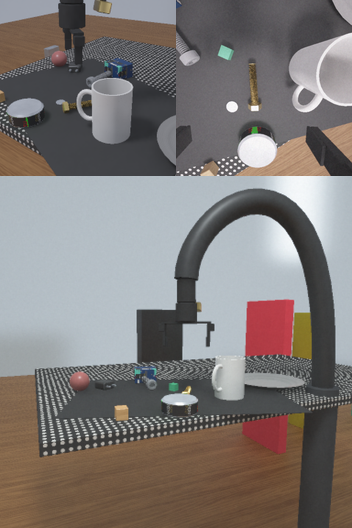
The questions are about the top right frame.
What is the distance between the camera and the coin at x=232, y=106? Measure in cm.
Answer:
The camera is 24.4cm from the coin at x=232, y=106.
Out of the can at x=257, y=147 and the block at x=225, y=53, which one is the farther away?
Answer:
the can
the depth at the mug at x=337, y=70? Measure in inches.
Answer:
8.2in or so.
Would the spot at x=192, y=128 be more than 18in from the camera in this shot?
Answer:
No.
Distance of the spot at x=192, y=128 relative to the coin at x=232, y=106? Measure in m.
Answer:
It's about 0.109m.
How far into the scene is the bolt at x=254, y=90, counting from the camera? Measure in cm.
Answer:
The bolt at x=254, y=90 sits about 22.1cm away.
